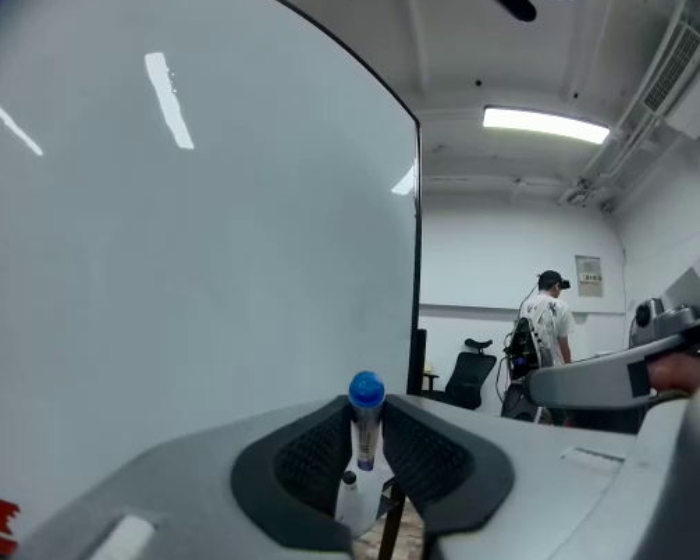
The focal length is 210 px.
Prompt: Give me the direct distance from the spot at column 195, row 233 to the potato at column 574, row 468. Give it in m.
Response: Not in view.

Prompt: Is the spot at column 322, row 222 in front of the spot at column 533, row 137, as seen from the camera? Return a boolean.
Response: True

Prompt: How far away does the blue-capped marker at column 363, row 422 sit from the point where this was shot? Give it in m.
Response: Around 0.091 m.

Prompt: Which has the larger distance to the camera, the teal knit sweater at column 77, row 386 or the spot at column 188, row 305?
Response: Not found.

